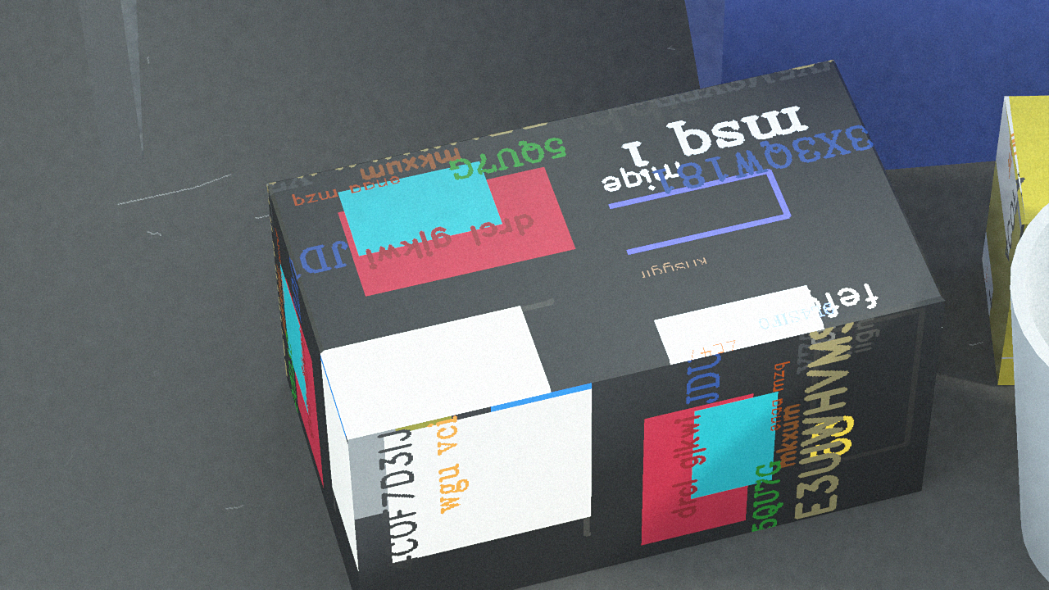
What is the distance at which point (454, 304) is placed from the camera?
2.414 ft

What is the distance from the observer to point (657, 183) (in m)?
0.756

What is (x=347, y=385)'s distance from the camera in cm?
72.3

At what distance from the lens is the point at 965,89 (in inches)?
32.61

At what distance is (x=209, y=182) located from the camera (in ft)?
2.781

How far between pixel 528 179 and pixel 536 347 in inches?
1.77

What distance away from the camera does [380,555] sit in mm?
749

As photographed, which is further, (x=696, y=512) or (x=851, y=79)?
(x=851, y=79)

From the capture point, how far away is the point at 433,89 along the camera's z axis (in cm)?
86.5

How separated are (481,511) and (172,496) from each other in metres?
0.081

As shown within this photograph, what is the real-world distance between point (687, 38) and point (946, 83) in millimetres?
77

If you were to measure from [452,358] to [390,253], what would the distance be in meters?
0.031

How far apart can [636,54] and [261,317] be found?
11.9cm

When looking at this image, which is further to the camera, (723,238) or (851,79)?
(851,79)

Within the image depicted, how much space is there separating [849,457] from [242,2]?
21.0cm

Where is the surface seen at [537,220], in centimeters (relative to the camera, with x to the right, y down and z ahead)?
(0.3, -1.6, 75.0)

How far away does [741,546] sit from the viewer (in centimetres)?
78.0

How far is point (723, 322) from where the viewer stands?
2.402 feet

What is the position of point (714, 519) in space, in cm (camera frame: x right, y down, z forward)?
(4.1, 4.8, 77.3)

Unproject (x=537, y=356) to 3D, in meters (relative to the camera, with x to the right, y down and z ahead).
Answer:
(0.003, 0.012, 0.727)
